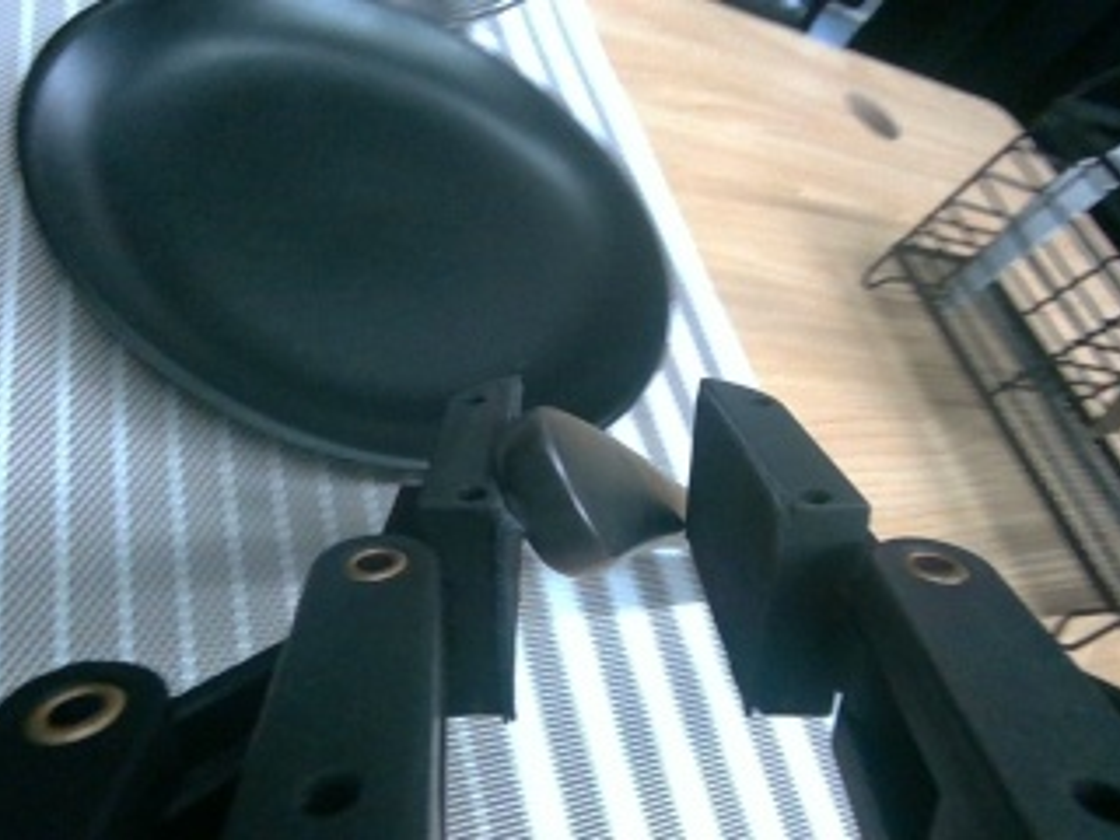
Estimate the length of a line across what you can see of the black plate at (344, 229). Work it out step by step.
Physical size ≈ 20.3 cm
Opposite edges: (26, 93), (656, 355)
Size in pixels = √((656 - 26)² + (355 - 93)²) = 682 px
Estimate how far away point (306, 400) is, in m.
0.207
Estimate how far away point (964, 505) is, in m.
0.348
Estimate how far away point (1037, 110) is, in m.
1.499
